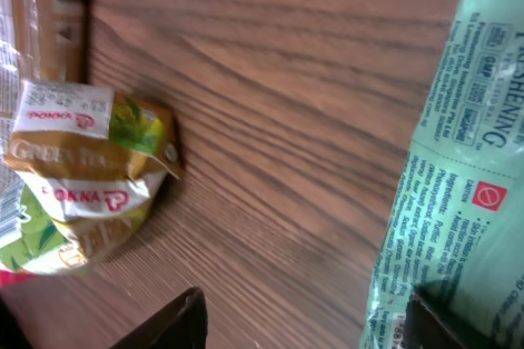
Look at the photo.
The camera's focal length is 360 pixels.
the green snack packet at pixel (x=21, y=240) along-axis distance ahead of gripper: 7 cm
L/R offset from the gripper to the green snack packet at pixel (x=21, y=240): 14 cm left
